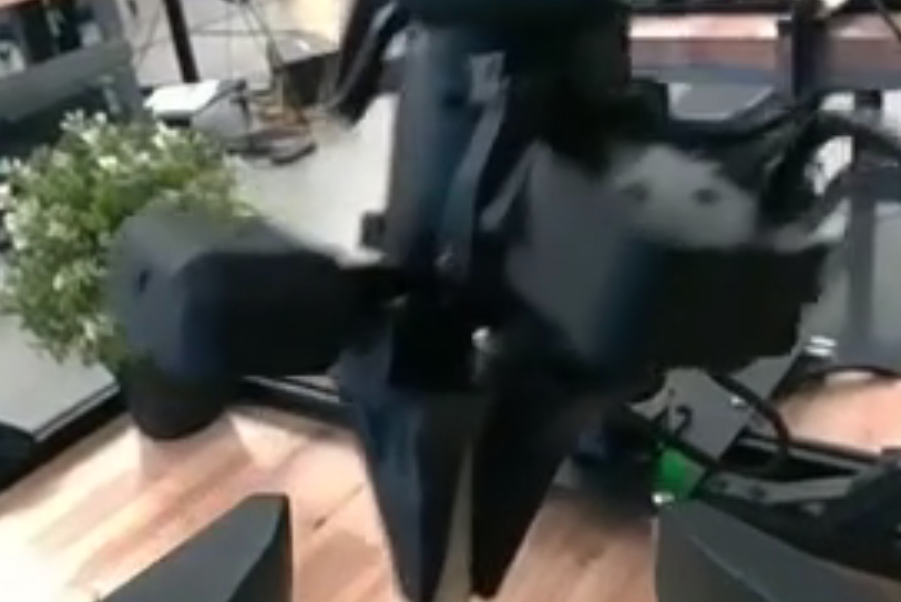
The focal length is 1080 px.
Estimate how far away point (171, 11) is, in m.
4.258
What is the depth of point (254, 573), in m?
0.087
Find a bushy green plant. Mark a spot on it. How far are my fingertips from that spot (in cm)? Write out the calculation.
Where the fingertips would meet: at (473, 560), depth ≈ 11.0 cm
Bushy green plant: at (118, 167), depth ≈ 66.8 cm
Ahead = object depth - fingertip depth = 66.8 - 11.0 = 55.8 cm
Right of the fingertips ≈ -16.9 cm
Down from the fingertips ≈ -14.6 cm
Straight-line distance = √(ahead² + right² + down²) = √(55.8² + (-16.9)² + (-14.6)²) = 60.1 cm
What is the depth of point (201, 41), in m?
4.606
